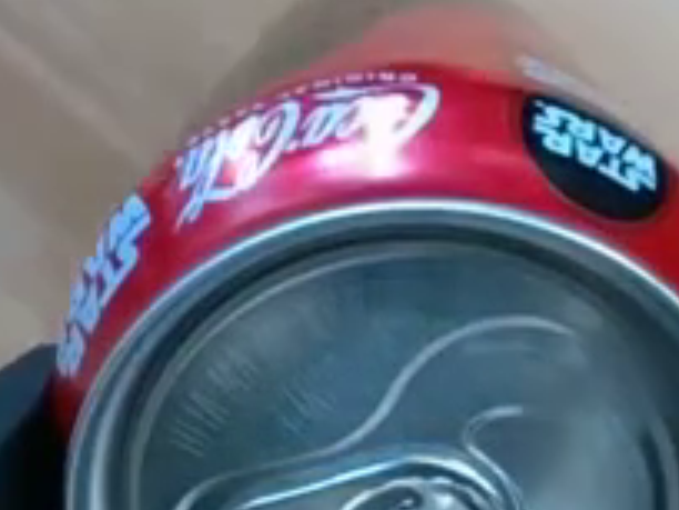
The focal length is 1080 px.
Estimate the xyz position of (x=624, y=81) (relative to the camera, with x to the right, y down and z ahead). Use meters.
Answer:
(0.065, -0.040, 0.247)

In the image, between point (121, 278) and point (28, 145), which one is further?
point (28, 145)

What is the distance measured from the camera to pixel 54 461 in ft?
0.295

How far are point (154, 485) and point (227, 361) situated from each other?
1.2 cm

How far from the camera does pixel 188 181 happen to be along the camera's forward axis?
0.282ft

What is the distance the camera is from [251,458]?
0.272 feet

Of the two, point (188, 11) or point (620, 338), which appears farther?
point (188, 11)

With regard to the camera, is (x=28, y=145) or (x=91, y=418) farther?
(x=28, y=145)

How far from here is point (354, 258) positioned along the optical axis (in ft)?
0.259

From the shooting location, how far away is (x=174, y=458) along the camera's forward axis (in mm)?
84

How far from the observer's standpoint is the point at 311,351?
3.18 inches

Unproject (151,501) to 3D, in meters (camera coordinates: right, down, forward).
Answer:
(-0.015, 0.019, 0.085)

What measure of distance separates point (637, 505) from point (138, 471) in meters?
0.038

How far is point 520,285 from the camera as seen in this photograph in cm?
7.9

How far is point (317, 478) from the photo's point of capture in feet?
0.272

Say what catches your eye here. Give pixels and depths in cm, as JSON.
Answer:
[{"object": "red cola can", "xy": [417, 491], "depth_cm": 8.2}]
